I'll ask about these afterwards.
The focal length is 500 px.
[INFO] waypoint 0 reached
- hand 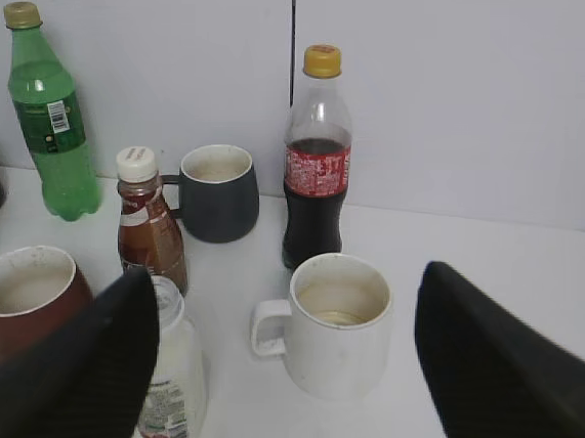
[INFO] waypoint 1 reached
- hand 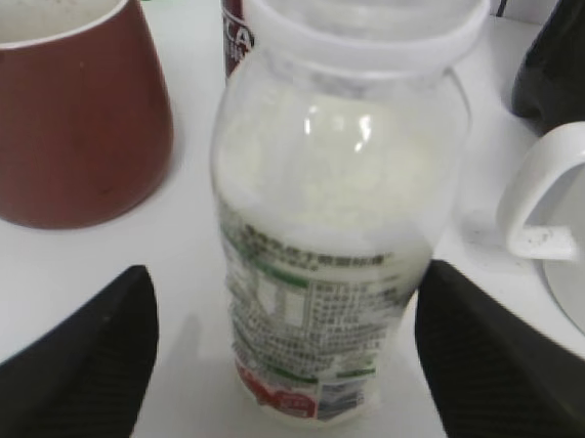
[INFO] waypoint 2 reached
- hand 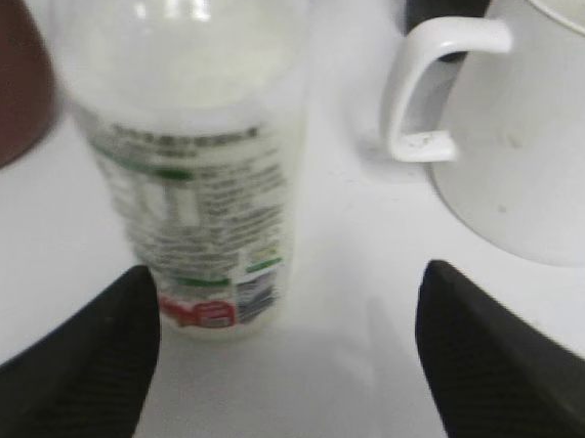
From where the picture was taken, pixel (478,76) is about seven inches away.
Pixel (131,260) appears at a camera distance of seven inches.
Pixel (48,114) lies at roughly eight inches from the camera.
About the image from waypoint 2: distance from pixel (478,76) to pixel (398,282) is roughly three inches
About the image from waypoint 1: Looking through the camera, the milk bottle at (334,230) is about four inches away.
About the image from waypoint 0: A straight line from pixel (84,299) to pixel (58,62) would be ten inches long.
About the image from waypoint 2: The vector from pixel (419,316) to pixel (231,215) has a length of two inches.
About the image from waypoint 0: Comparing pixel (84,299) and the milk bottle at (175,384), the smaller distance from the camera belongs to the milk bottle at (175,384).
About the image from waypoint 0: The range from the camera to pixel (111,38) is twenty-one inches.
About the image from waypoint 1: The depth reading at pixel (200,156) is nine inches.
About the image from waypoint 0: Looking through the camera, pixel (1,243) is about twenty-two inches away.
